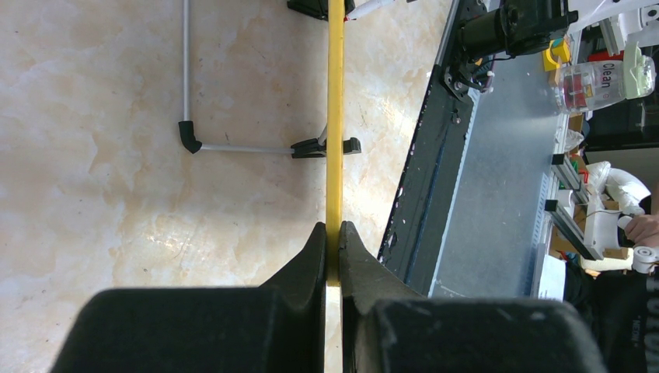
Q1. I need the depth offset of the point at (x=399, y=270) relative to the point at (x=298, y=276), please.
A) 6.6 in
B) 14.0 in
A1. B

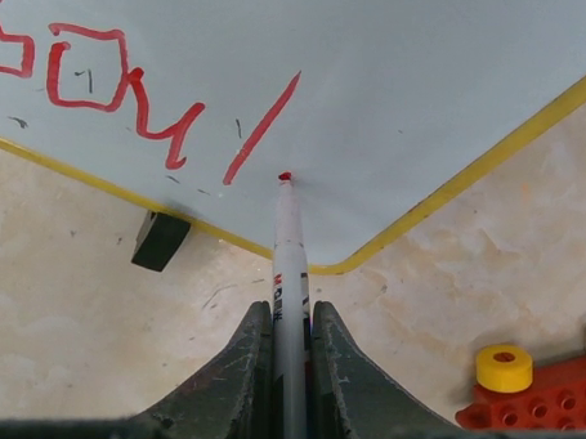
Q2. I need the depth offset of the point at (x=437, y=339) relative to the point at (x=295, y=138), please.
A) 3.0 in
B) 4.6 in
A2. B

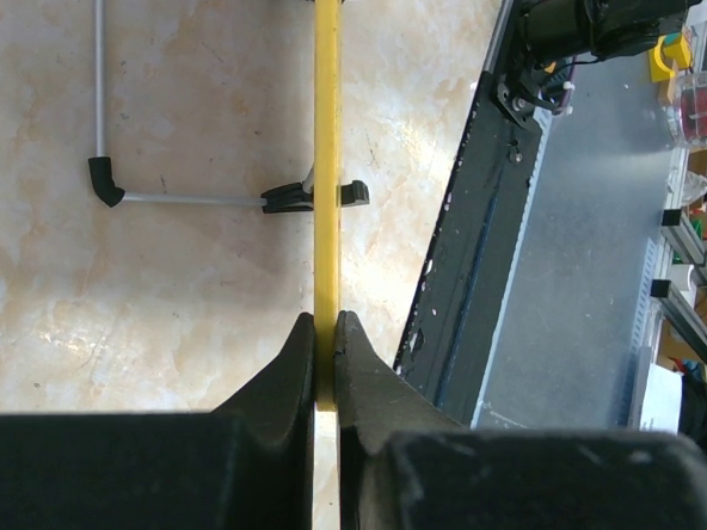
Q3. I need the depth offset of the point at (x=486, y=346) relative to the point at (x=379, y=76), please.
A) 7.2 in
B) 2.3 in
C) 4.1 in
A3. C

